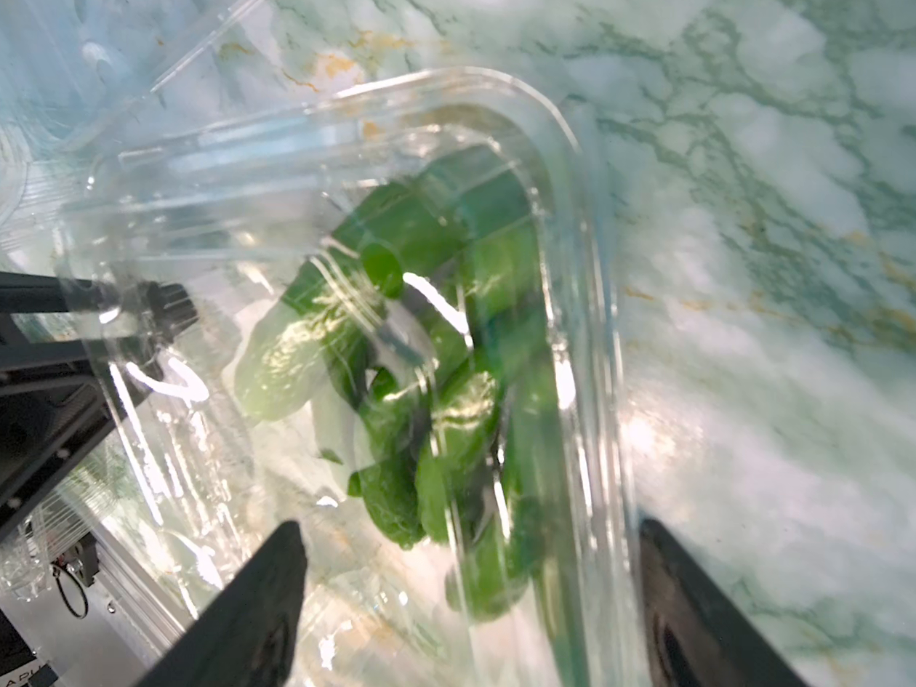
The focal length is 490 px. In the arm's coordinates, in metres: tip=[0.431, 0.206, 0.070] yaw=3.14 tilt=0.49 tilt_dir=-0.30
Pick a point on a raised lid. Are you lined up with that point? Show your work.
Raised lid: at (49, 70)
Where the gripper would land: (541, 401)
Gap right in the picture ≈ -0.234 m
Gap up in the picture ≈ 0.089 m
Picture right, in the arm's axes = (cos(yaw), sin(yaw)) = (cos(3.14), sin(3.14)) = (-1.000, 0.002)
Picture up, in the arm's axes = (-sin(yaw), cos(yaw)) = (-0.002, -1.000)
Move = gap right × picture right + gap up × picture up = -0.234 × (-1.000, 0.002) + 0.089 × (-0.002, -1.000) = (0.234, -0.089) m
New position = tip + move = (0.431, 0.206) + (0.234, -0.089) = (0.665, 0.117) m
Distance to move = √(0.234² + (-0.089)²) = 0.250 m
Lined up (within 0.02 m)? 0.250 ≥ 0.02, so no
